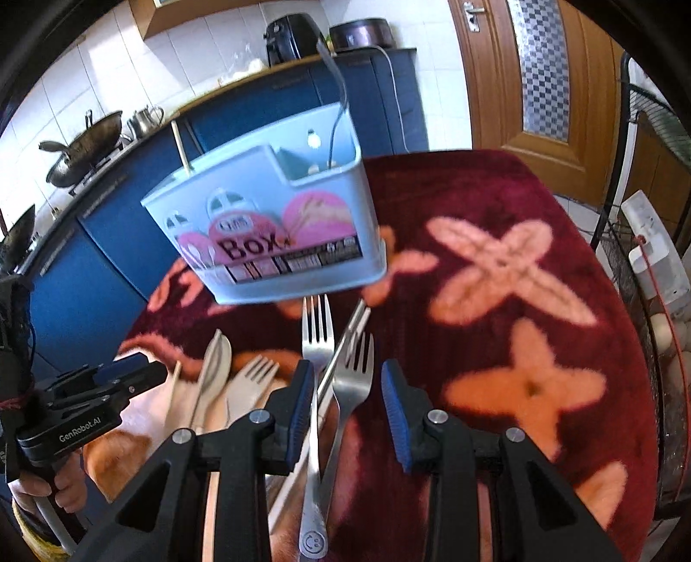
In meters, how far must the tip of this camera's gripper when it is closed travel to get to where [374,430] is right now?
0.045

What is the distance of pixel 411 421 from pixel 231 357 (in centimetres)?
16.6

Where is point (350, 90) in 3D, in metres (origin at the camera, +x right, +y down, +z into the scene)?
(0.018, -0.839, 0.816)

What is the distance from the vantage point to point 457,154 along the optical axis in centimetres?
35.3

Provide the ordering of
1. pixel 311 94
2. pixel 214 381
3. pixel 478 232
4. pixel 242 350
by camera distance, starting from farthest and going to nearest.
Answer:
pixel 311 94
pixel 478 232
pixel 242 350
pixel 214 381

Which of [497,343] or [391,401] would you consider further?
[497,343]

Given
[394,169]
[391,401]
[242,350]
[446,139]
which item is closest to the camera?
[391,401]

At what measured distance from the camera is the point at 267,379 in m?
0.176

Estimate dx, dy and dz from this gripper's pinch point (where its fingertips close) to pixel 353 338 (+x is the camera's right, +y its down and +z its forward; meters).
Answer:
(0.004, -0.010, 0.055)

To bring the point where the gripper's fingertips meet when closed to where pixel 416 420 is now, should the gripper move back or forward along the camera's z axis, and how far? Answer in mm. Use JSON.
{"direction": "back", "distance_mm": 51}

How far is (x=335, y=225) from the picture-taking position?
0.609 feet

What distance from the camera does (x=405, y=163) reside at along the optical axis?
365 millimetres

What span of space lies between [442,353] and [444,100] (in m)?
1.531

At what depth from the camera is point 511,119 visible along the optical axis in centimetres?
90.2

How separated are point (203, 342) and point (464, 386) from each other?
0.742 feet

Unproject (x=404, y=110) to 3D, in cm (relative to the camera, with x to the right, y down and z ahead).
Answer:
(30.2, -98.0, 109.2)

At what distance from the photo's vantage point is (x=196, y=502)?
4.9 cm

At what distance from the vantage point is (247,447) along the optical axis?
6.4cm

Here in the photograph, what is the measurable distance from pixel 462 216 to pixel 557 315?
5.77 inches

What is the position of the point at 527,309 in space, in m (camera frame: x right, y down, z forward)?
(0.135, 0.007, 0.164)

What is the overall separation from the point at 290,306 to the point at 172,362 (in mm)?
138

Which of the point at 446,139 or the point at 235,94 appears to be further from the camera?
the point at 446,139

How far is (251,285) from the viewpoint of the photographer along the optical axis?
0.236 metres

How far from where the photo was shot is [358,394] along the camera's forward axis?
157mm

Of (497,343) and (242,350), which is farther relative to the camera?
(242,350)

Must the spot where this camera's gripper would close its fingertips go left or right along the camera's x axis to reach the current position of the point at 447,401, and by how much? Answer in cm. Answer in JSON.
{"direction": "right", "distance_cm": 5.8}
